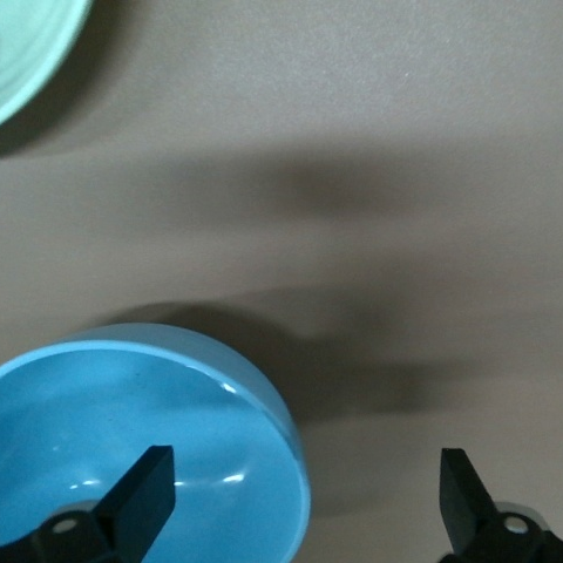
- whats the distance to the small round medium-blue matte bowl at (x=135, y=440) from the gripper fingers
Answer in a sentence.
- The small round medium-blue matte bowl at (x=135, y=440) sits 9.7 centimetres from the gripper's fingertips.
